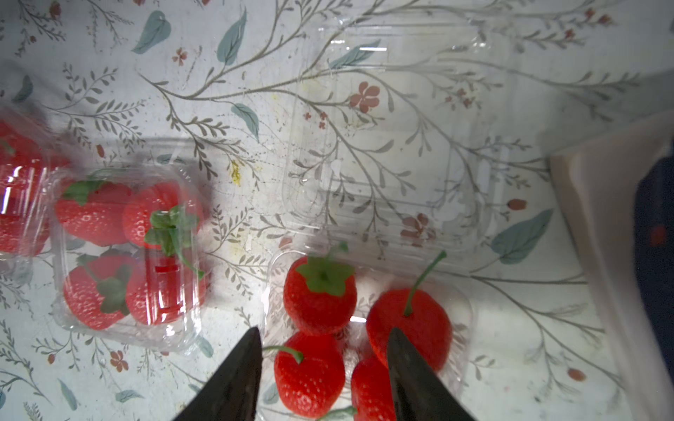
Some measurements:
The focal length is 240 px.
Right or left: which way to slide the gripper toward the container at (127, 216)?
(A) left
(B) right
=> (A)
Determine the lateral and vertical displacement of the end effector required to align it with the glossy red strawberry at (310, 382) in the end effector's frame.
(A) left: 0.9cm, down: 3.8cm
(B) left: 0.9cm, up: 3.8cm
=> (A)
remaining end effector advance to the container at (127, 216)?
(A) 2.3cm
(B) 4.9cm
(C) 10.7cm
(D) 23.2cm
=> (B)
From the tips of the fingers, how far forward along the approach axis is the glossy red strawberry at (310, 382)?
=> 0.6cm
